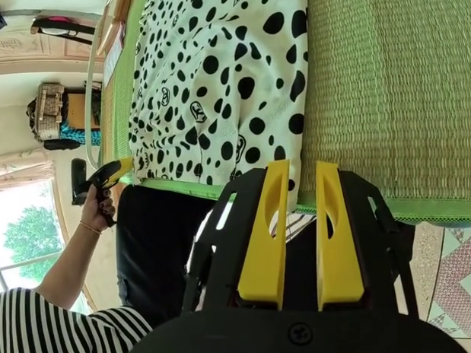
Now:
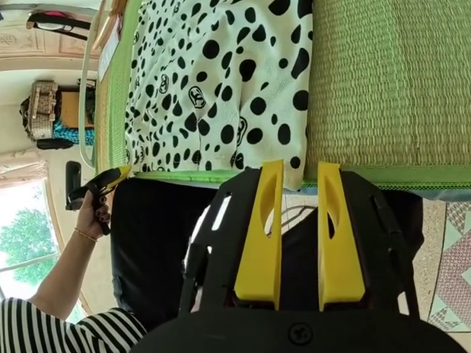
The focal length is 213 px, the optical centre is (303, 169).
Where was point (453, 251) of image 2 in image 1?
[451, 259]
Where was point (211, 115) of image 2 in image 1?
[212, 130]
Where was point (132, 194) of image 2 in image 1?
[136, 200]
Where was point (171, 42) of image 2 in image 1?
[170, 56]
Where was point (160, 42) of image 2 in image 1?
[160, 54]
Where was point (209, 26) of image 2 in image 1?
[206, 40]
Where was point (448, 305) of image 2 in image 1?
[446, 311]
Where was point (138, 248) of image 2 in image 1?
[142, 252]
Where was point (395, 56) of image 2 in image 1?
[378, 87]
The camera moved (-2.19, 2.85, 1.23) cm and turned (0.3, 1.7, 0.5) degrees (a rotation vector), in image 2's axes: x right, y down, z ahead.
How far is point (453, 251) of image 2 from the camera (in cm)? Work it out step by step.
In image 1: (451, 259)
Lens distortion: too large to triangulate
Estimated depth: about 64.7 cm
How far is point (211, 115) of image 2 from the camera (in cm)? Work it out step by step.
In image 1: (212, 130)
Lens distortion: too large to triangulate
Estimated depth: about 29.2 cm
